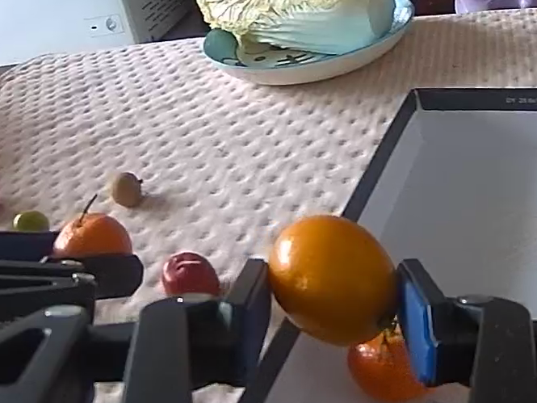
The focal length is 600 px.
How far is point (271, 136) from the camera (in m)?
0.448
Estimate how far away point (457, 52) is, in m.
0.519
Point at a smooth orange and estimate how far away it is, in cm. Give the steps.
Position in the image: (330, 273)
Edge pixels: (284, 230), (382, 328)
Apparent span = sqrt((382 - 284)**2 + (328 - 230)**2) = 139 px
Actual span ~ 3.3 cm
Depth = focal length * actual span / apparent span = 600 * 3.3 / 139 = 14.2 cm
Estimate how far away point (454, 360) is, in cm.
9.2
